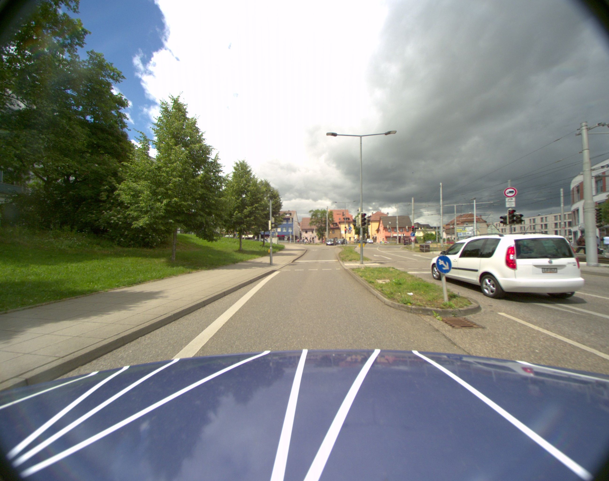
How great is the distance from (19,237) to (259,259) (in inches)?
526

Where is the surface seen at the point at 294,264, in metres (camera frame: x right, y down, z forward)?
(-0.83, 1.60, 15.85)

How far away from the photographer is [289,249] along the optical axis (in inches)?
1238

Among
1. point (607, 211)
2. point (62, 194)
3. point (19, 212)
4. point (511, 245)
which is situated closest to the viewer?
point (511, 245)

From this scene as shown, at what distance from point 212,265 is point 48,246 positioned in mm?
8098

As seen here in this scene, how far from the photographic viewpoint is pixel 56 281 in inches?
262

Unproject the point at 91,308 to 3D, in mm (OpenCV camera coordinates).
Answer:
(-5041, 1538, 5020)

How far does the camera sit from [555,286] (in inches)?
183

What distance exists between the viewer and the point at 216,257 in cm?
1577

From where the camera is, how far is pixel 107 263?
9.92m

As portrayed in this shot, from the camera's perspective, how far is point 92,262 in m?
10.1

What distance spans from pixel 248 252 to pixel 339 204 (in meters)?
22.9

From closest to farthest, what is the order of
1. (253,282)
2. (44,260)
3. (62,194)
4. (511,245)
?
(511,245), (253,282), (44,260), (62,194)

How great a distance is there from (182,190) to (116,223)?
23.2 feet

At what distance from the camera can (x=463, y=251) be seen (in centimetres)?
657

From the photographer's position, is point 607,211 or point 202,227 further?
point 607,211

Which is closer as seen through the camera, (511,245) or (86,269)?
(511,245)

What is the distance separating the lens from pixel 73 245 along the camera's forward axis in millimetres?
12107

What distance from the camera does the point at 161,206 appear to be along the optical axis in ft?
31.5

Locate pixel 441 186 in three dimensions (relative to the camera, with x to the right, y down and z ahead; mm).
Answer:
(22241, -9200, 35054)

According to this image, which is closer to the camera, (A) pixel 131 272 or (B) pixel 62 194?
(A) pixel 131 272

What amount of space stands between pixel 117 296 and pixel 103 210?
40.1 feet

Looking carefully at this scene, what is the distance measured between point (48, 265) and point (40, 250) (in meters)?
3.32
